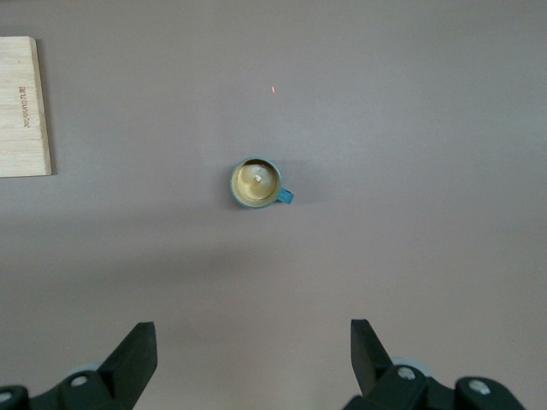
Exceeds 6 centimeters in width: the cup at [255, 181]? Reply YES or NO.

YES

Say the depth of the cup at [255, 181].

61.3 centimeters from the camera.

